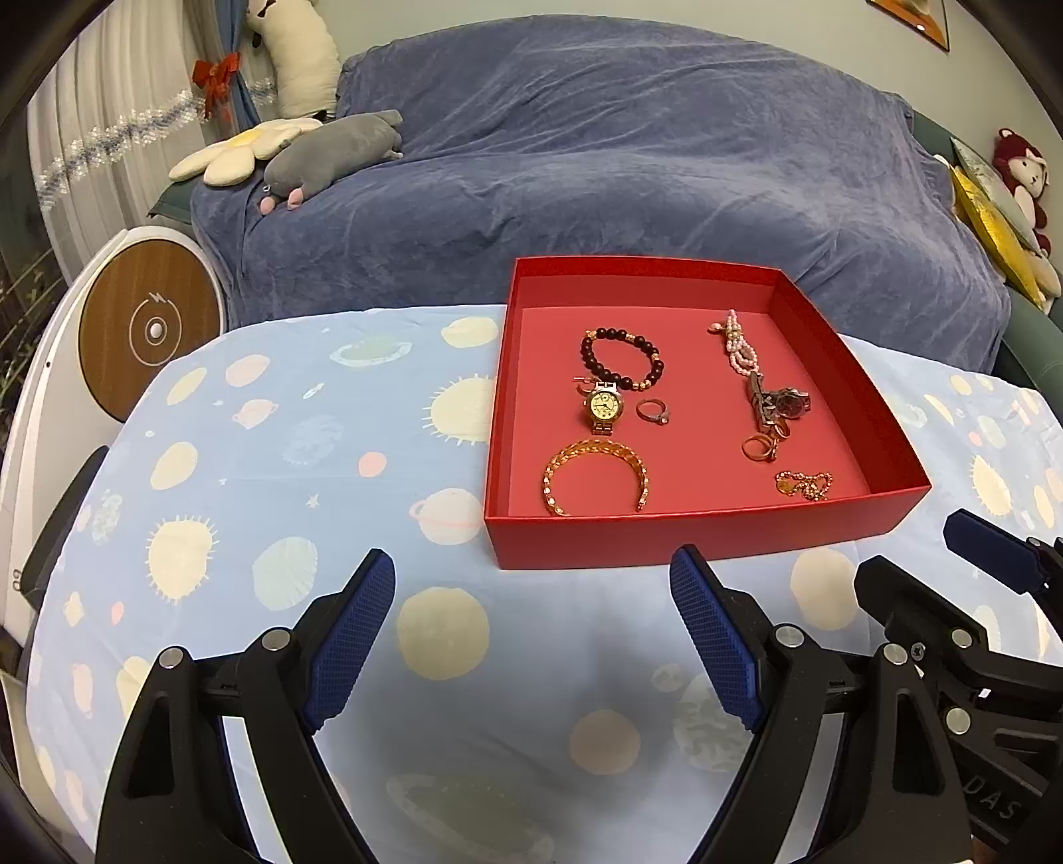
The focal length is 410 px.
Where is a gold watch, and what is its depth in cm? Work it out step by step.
Pixel: (603, 403)
Endpoints: (599, 381), (611, 433)
Span in the image = √((611 − 599)² + (433 − 381)²) = 53 px
True span ≈ 3.2 cm
Depth = focal length × true span ÷ span in the image = 410 × 3.2 ÷ 53 = 24.8 cm
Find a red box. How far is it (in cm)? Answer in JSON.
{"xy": [714, 499], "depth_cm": 21.3}
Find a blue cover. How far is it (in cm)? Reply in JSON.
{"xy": [551, 133], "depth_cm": 85.3}
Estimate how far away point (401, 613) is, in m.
0.182
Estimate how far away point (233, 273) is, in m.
0.804
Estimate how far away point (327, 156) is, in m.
0.758
